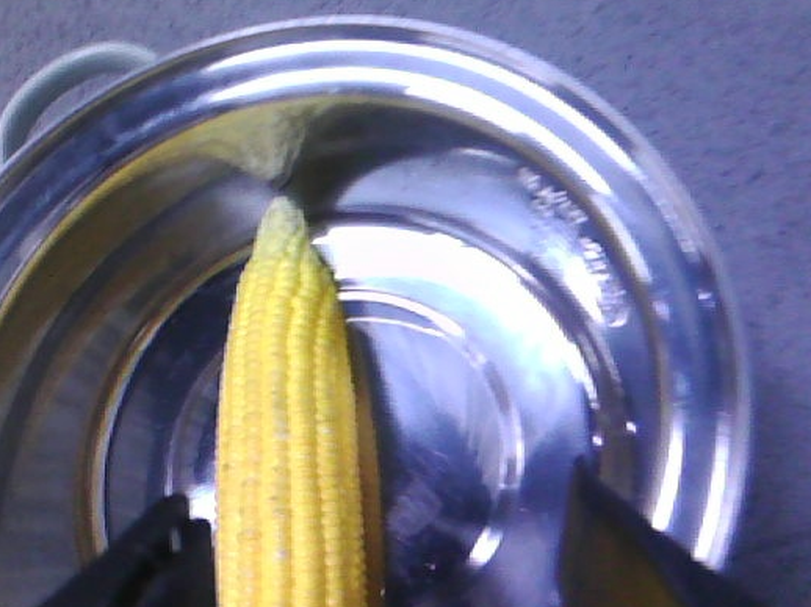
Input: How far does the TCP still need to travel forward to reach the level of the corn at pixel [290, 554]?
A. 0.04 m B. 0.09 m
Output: B
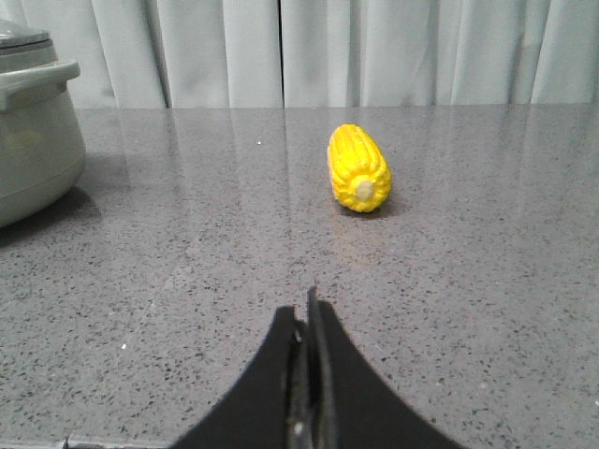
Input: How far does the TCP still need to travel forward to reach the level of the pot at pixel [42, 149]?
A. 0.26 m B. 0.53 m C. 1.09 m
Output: A
